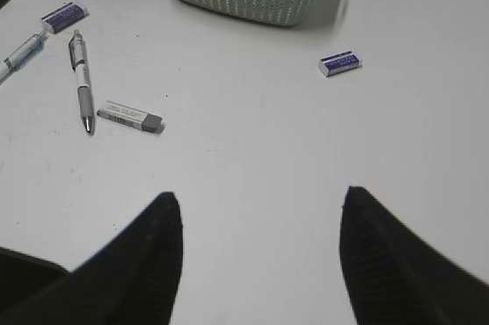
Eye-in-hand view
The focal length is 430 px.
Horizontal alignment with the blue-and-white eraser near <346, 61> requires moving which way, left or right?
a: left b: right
b
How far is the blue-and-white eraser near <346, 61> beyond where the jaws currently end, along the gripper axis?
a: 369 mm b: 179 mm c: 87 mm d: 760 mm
a
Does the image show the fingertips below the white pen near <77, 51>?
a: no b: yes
b
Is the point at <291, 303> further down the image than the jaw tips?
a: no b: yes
b
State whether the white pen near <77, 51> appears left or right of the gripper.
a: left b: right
a
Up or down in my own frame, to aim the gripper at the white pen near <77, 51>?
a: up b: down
b
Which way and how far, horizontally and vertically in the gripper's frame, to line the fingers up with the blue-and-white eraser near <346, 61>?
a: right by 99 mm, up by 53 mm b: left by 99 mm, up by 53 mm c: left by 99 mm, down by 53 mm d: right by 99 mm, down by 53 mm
d
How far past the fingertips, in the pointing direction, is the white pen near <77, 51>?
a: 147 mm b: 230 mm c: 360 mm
c
